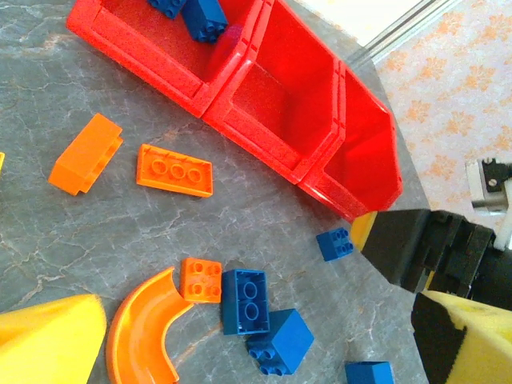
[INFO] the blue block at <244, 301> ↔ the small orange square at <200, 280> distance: 4.0 cm
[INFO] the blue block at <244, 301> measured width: 3.8 cm
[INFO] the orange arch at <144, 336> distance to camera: 19.6 cm
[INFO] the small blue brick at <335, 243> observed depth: 35.0 cm
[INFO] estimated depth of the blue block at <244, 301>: 25.1 cm
